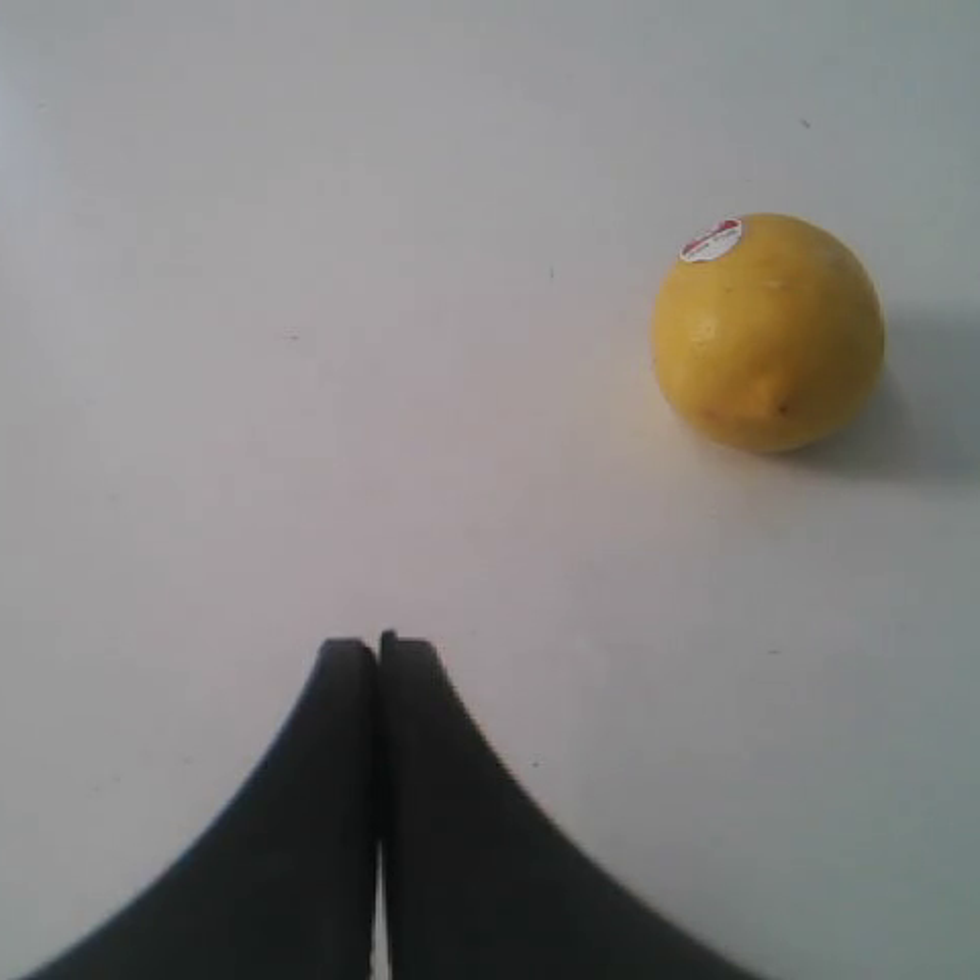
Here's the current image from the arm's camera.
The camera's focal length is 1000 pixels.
Tell me if the tool tip is pointed at the red-and-white sticker seen at (713, 243) with no more than 5.1cm of miss. (yes/no)
=> No.
Which way to the lemon seen at (766, 321) from the tool tip, left or right?
=> Right.
How far away along the pointing direction is the lemon seen at (766, 321) from the gripper fingertips? In centimeters, please.
=> 12.9cm.
How far should I advance the hand so its fingertips are level with the red-and-white sticker seen at (713, 243)? In centimeters, please.
=> 15.5cm.
